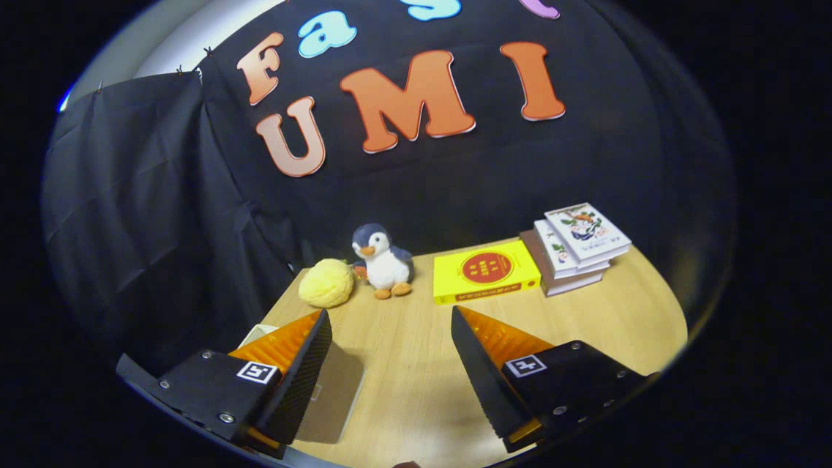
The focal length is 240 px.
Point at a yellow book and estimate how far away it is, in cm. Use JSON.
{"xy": [486, 271], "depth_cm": 54.3}
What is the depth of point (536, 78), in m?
0.49
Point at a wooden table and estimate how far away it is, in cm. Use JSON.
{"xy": [408, 381], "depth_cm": 34.7}
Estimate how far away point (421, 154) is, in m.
0.72
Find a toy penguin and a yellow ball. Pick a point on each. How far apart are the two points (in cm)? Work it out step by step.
Toy penguin: pixel (383, 261), depth: about 60.9 cm
Yellow ball: pixel (325, 283), depth: about 60.1 cm
Offset across the image: about 16.8 cm
Depth offset = 60.9 - 60.1 = 0.8 cm
Total distance = sqrt(offset across the image^2 + depth offset^2) = sqrt(16.8^2 + 0.8^2) = 16.8 cm
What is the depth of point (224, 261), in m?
0.93
